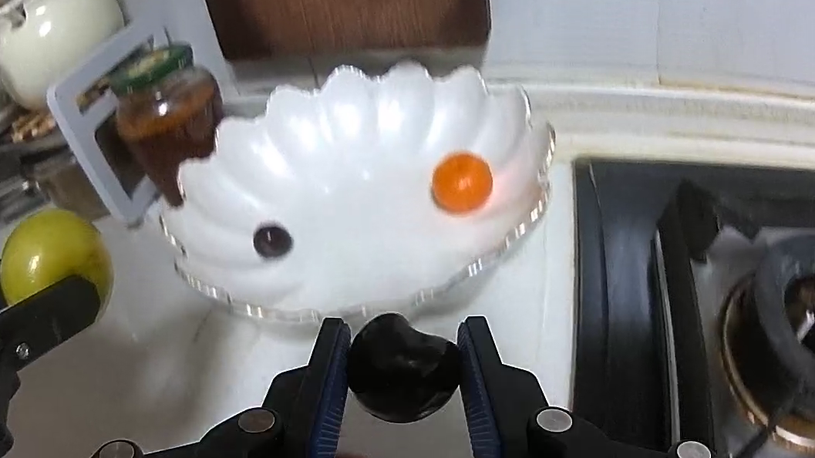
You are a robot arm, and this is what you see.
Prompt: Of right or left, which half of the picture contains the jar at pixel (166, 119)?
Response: left

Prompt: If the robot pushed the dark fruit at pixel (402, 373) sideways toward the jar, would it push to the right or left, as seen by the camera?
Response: left

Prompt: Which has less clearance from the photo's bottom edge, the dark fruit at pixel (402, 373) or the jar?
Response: the dark fruit

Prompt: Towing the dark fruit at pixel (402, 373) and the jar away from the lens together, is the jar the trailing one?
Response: no

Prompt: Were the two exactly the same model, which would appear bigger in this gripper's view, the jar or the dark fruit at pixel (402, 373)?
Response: the dark fruit

